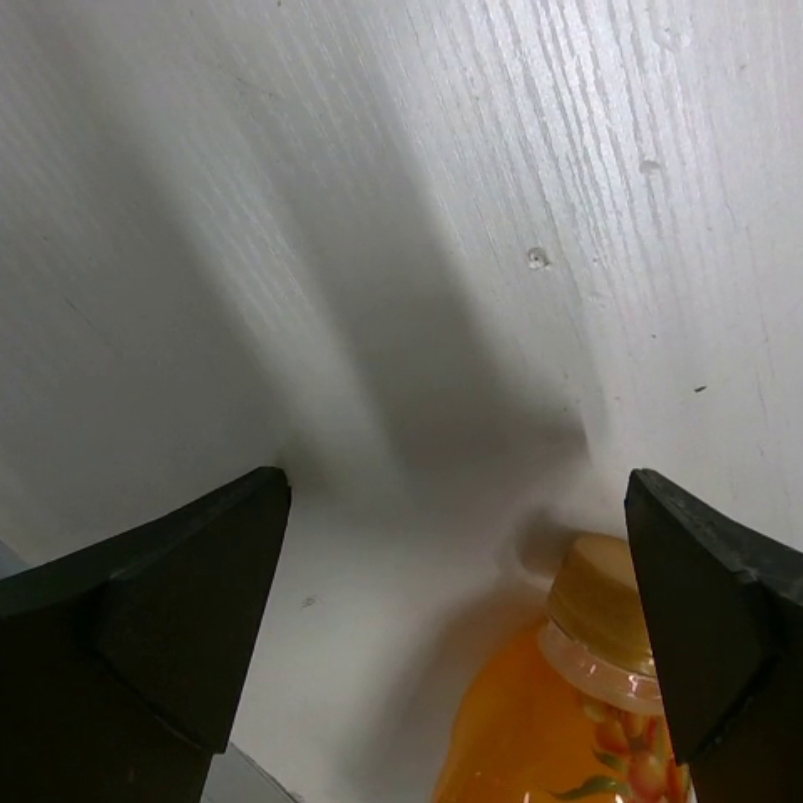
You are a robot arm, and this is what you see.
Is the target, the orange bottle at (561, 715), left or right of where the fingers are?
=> My answer: right.
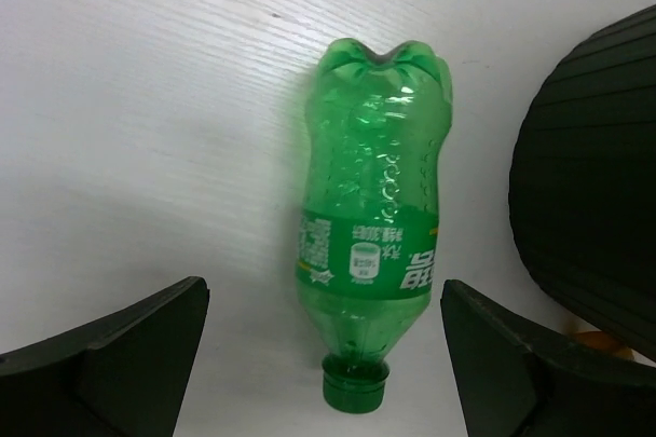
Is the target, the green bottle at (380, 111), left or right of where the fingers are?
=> My answer: right.
